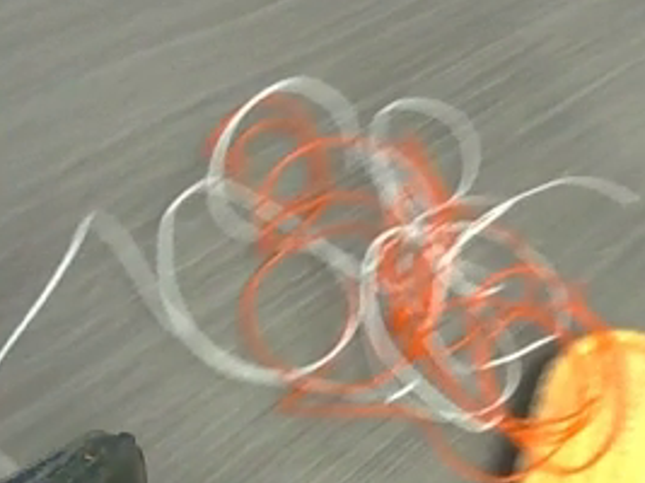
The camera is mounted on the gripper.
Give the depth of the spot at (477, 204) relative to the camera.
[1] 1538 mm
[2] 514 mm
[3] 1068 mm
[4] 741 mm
[2]
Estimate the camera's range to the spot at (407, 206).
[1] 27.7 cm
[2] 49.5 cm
[2]
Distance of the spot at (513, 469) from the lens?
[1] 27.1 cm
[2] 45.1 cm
[2]
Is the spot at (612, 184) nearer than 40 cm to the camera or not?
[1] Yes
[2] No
[2]
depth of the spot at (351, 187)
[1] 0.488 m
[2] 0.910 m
[1]
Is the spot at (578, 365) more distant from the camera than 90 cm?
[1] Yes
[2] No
[2]
